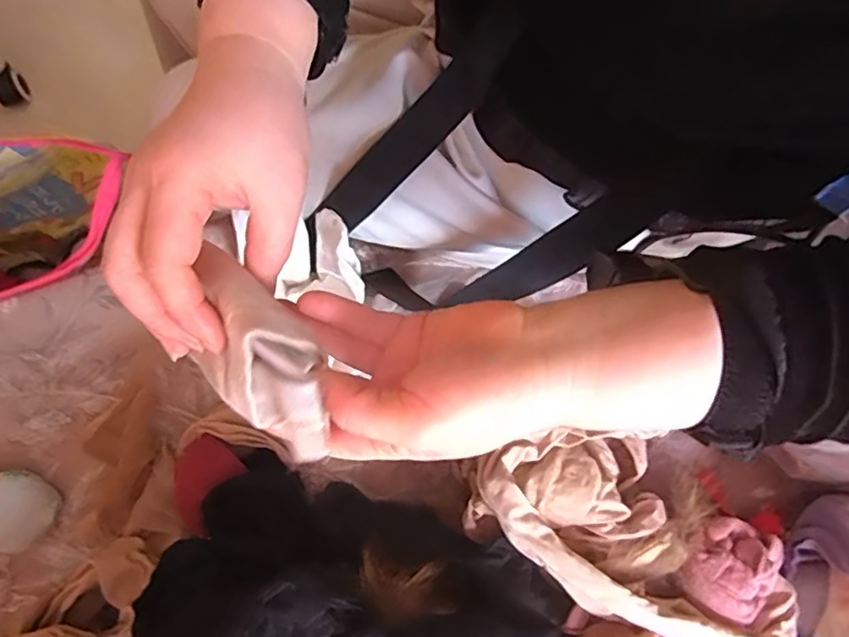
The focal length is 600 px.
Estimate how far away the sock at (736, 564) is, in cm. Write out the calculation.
Edges: (751, 523), (711, 613)
True size: about 6.5 cm
Size in the image = sqrt((751 - 711)^2 + (613 - 523)^2) = 98 px
Distance from the camera = focal length * true size / size in the image = 600 * 6.5 / 98 = 39.8 cm
